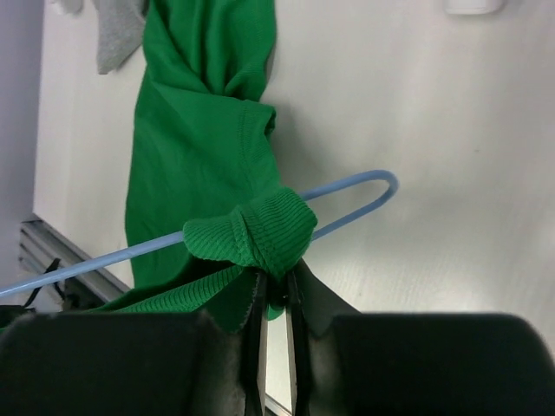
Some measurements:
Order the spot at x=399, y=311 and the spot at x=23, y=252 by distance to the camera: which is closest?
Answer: the spot at x=399, y=311
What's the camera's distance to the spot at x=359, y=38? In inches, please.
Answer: 9.3 in
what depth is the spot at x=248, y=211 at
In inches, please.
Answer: 5.3 in
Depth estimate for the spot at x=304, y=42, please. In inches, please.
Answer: 10.3 in
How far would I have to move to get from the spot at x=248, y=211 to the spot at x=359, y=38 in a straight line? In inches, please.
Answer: 6.8 in
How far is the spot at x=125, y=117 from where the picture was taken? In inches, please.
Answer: 16.1 in
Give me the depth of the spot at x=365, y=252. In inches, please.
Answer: 9.5 in
